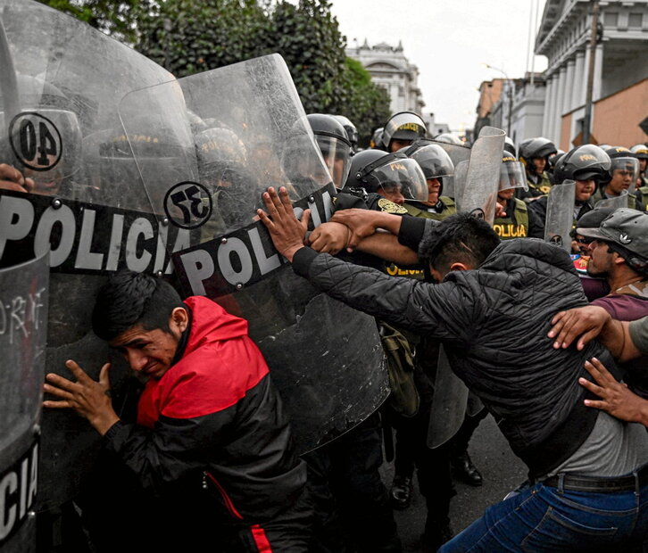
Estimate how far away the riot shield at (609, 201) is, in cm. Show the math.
Edge pixels: (595, 204), (628, 201)
Physical span ≈ 24.7 cm
Apparent span = √((628 − 595)² + (204 − 201)²) = 33 px
Focal length ≈ 640 px
Depth = focal length × physical span / apparent span = 640 × 24.7 / 33 = 479.0 cm
